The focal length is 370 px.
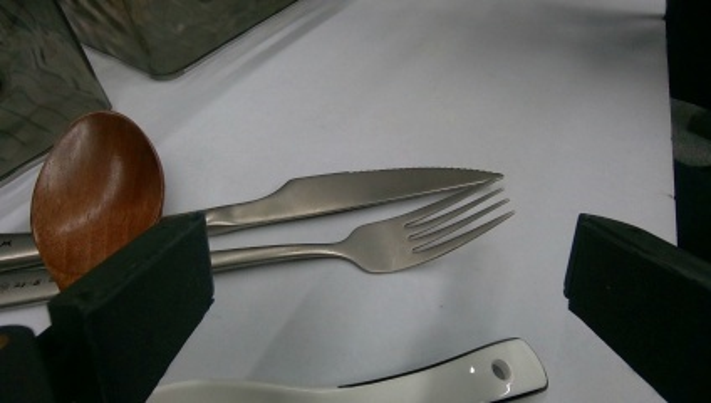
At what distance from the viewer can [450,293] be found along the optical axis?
0.451ft

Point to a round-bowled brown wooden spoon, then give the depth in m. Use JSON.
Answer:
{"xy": [94, 188], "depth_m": 0.132}

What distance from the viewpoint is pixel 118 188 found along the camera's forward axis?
13.4 centimetres

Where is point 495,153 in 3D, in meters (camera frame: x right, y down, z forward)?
(0.073, -0.025, 0.189)

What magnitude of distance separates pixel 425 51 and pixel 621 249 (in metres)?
0.212

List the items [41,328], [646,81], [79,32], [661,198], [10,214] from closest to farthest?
[41,328] < [10,214] < [661,198] < [79,32] < [646,81]

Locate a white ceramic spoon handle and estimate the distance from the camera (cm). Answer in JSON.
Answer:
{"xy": [403, 387], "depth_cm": 10.2}

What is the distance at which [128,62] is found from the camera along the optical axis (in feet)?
0.662

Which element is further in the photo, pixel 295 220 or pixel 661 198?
pixel 661 198

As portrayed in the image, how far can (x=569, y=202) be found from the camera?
0.173 m

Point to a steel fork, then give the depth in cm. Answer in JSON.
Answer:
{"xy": [394, 240], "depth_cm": 14.6}

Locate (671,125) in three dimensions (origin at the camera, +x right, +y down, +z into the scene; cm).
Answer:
(19.4, -4.7, 22.1)

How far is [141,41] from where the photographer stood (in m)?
0.183

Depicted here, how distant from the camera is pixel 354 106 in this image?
202mm

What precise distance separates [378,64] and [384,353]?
17.6cm

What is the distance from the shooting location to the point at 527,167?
18.6cm

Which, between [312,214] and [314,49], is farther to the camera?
[314,49]

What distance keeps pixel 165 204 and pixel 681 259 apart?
0.530ft

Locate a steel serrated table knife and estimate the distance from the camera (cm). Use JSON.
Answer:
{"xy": [369, 187], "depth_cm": 15.9}

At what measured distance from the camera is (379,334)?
0.410 ft

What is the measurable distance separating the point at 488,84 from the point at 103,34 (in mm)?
224
